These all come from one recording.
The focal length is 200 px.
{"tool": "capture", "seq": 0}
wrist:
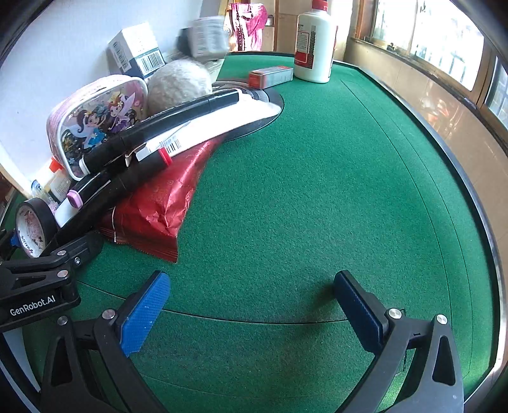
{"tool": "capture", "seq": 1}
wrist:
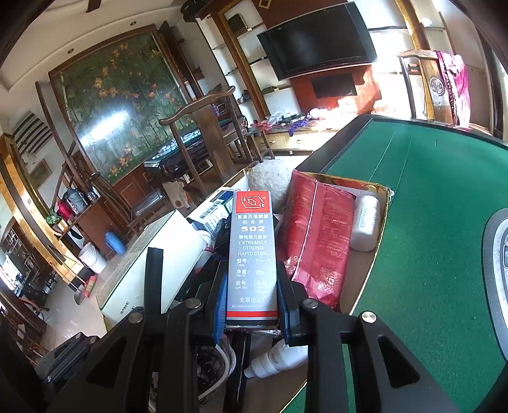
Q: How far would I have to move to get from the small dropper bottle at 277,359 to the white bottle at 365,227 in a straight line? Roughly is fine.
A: roughly 14 cm
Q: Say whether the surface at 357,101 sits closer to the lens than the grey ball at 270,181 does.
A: no
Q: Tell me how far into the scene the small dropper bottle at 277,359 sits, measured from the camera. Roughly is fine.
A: roughly 11 cm
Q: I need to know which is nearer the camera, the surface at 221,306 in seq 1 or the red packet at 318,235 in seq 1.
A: the surface at 221,306 in seq 1
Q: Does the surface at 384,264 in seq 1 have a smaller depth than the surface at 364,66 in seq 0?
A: yes
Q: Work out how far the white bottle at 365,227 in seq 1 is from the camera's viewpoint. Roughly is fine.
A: roughly 16 cm
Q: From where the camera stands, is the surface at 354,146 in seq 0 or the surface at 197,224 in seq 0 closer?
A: the surface at 197,224 in seq 0
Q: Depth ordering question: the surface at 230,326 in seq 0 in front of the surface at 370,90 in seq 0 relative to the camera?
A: yes
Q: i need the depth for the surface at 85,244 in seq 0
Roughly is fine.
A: roughly 10 cm
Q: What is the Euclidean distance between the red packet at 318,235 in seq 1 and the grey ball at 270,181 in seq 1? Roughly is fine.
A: roughly 9 cm
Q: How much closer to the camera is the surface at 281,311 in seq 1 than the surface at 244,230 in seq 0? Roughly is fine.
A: 5 cm
